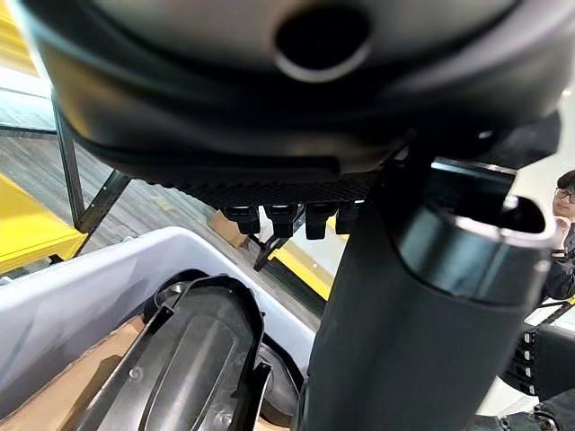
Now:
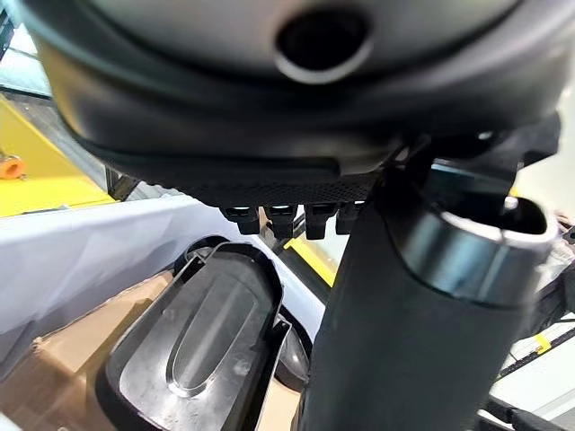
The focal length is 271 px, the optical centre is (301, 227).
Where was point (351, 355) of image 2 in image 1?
on the gripper
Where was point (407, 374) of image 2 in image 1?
on the gripper
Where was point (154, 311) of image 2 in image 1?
[115, 381]
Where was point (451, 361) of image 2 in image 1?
on the gripper
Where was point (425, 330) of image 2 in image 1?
on the gripper
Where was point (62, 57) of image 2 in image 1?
on the gripper
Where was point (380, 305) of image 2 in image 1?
on the gripper
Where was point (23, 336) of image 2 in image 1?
out of view
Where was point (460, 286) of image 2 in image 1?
on the gripper
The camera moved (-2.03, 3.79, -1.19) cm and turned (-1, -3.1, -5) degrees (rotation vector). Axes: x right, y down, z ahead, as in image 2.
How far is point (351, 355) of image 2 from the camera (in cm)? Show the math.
In image 1: it moves with the camera, so can't triangulate
Depth ≈ 7.5 cm
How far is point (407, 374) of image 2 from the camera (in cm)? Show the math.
In image 1: it moves with the camera, so can't triangulate
Depth ≈ 6.7 cm
